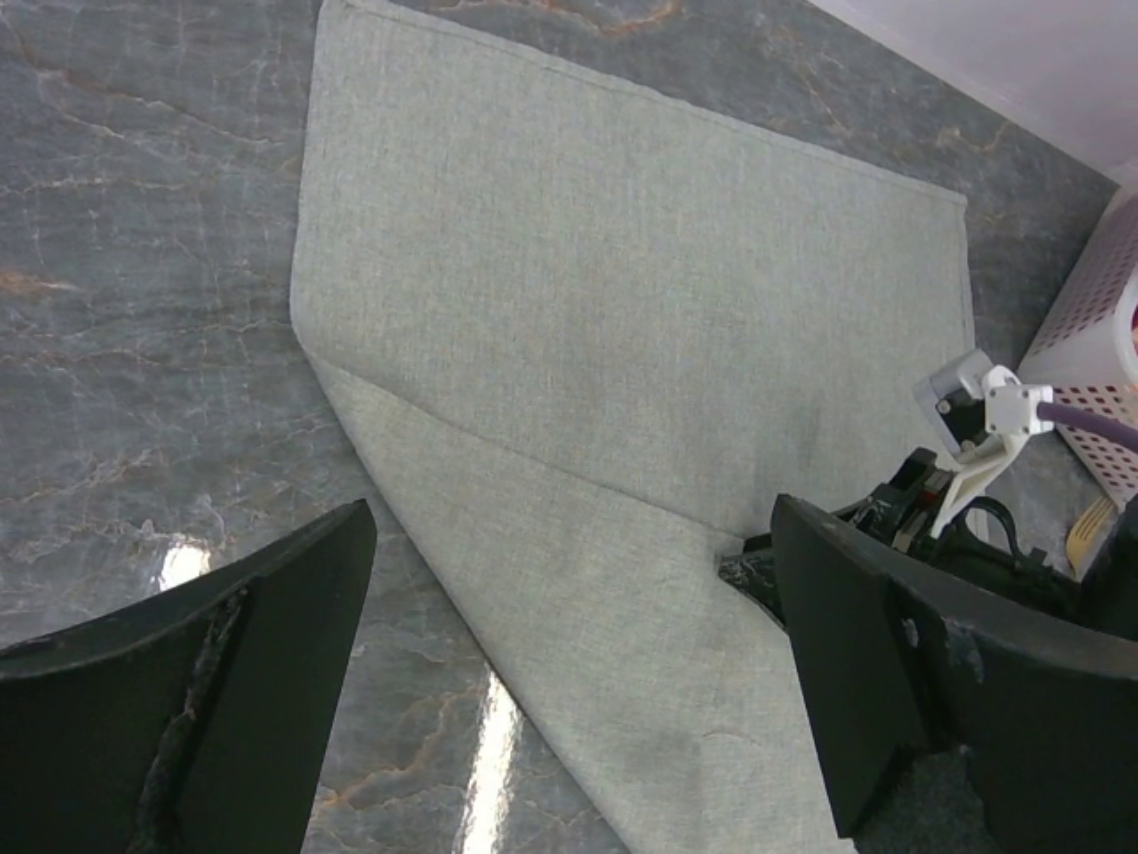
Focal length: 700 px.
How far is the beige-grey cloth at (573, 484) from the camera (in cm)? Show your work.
Physical size ≈ 38.7 cm
Endpoints: (521, 704), (665, 98)
Size in the image = √((665 - 521)² + (704 - 98)²) = 623 px
Distance = focal length · physical size / size in the image = 700 · 38.7 / 623 = 43.5 cm
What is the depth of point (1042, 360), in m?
0.53
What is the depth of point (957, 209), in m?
0.57
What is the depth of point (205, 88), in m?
0.35
